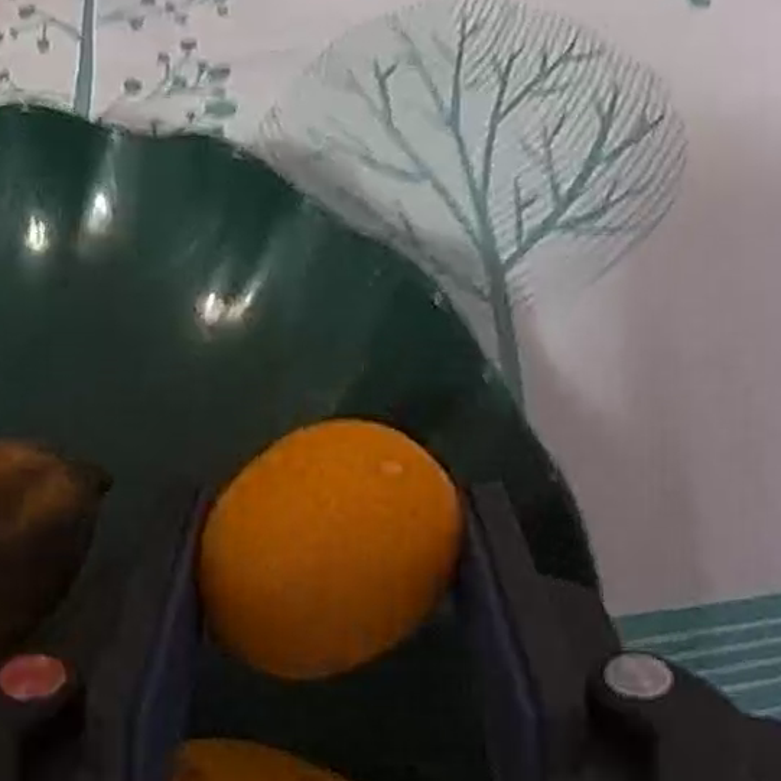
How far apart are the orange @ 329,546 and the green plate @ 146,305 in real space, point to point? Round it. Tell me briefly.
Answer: I'd say 3 inches.
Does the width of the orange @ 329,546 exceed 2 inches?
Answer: No.
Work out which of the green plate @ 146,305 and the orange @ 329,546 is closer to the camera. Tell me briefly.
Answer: The orange, I think.
